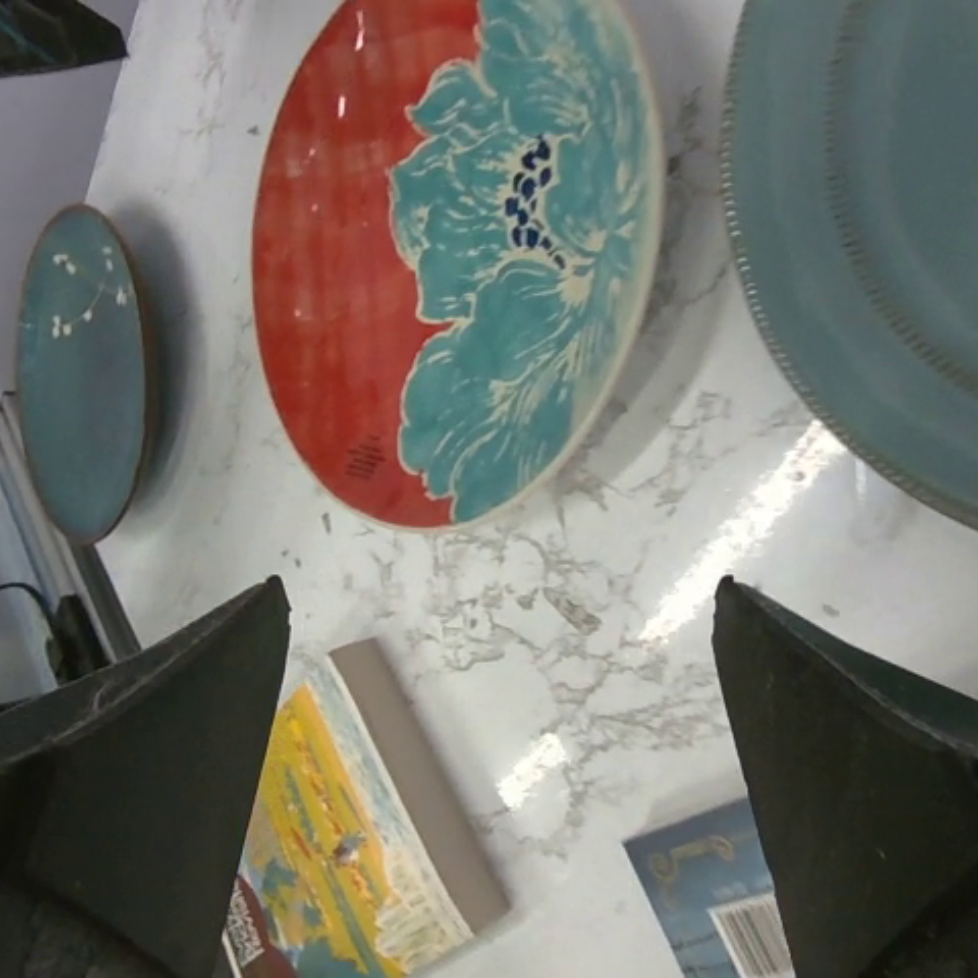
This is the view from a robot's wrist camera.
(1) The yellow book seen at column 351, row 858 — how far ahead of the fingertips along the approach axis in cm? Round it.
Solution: 2 cm
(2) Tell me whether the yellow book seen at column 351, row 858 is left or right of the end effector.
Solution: left
